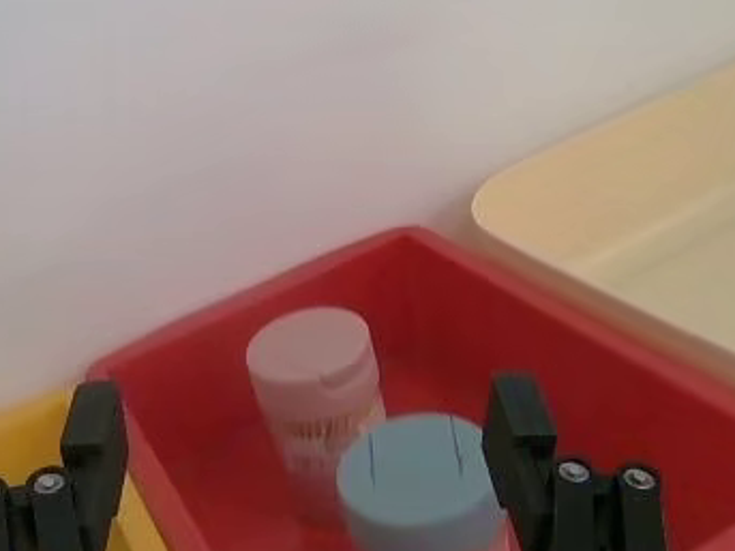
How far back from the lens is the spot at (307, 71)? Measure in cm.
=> Roughly 39.6 cm
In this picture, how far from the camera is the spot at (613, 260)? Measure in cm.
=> Roughly 51.2 cm
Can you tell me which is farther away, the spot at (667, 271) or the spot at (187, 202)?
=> The spot at (667, 271)
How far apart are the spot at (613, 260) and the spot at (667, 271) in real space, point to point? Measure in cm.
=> Roughly 3.2 cm
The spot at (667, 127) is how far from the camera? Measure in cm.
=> Roughly 52.0 cm
